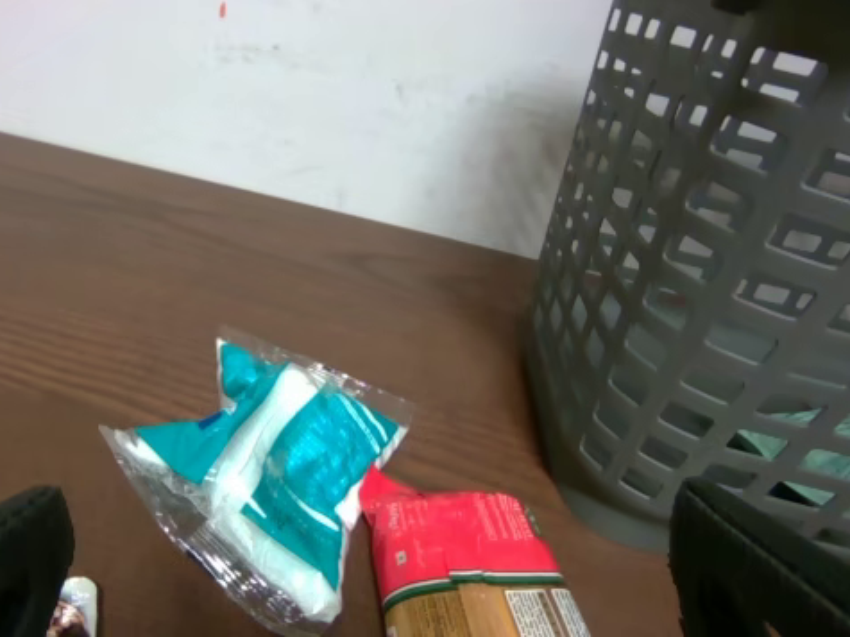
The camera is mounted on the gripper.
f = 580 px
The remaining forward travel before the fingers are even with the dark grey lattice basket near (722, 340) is 13 centimetres.
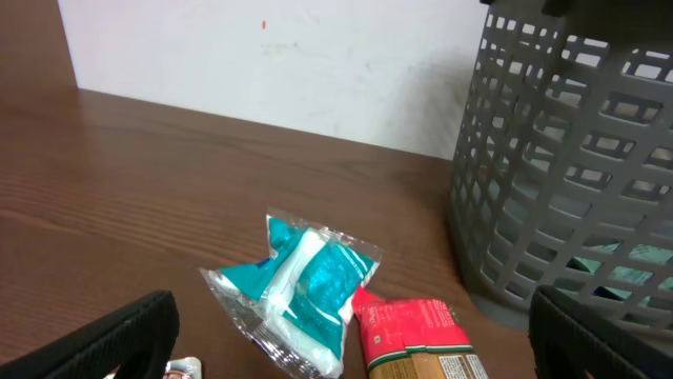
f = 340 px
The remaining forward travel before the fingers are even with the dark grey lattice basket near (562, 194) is 13 centimetres.
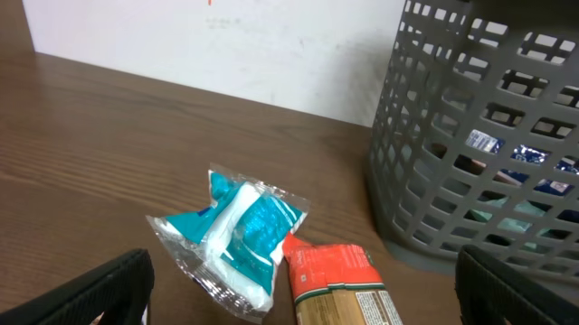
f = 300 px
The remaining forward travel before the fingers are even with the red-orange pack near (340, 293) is 9 centimetres.
